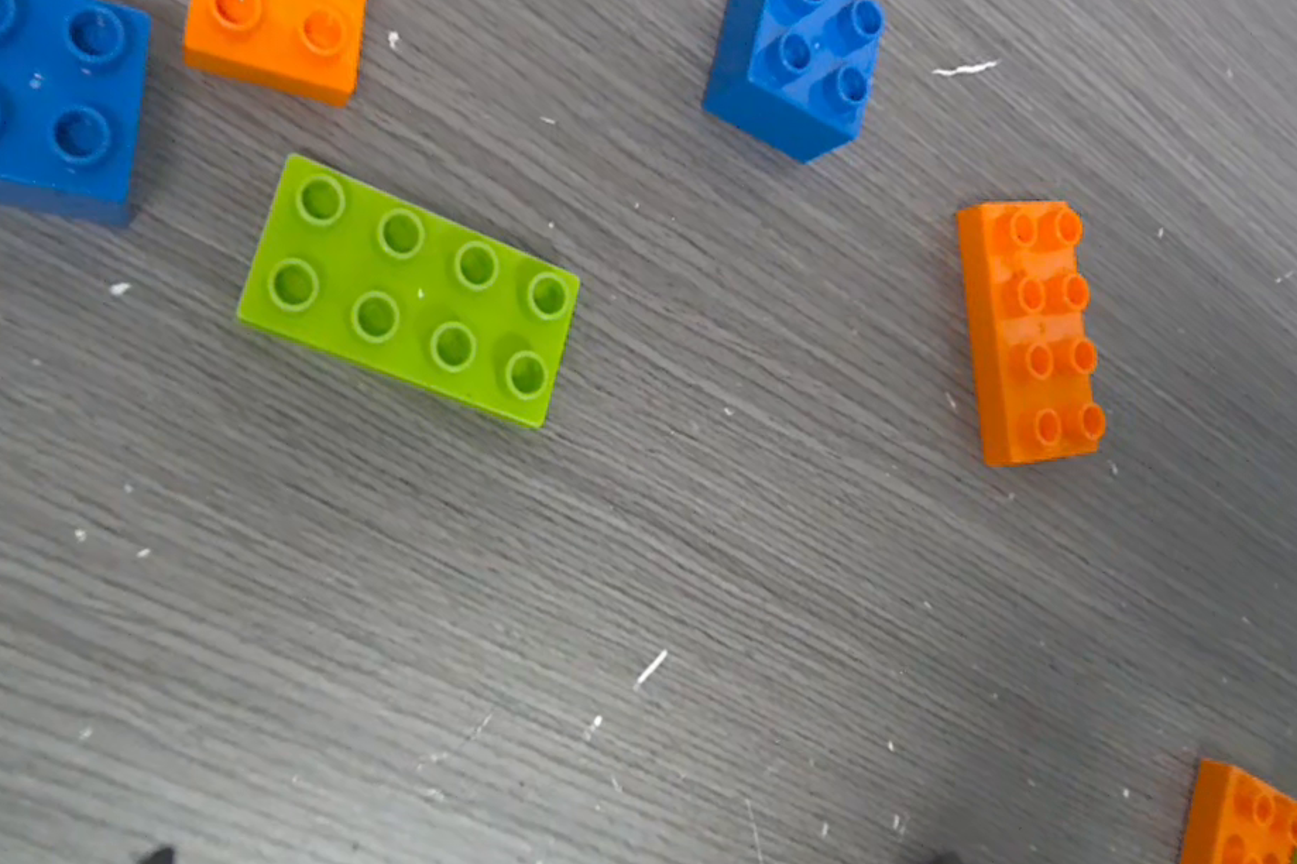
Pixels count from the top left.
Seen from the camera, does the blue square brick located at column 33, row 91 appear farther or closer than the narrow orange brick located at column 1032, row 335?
closer

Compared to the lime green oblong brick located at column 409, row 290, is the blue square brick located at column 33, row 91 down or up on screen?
up

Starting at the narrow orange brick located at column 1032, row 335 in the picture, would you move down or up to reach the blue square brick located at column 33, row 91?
up

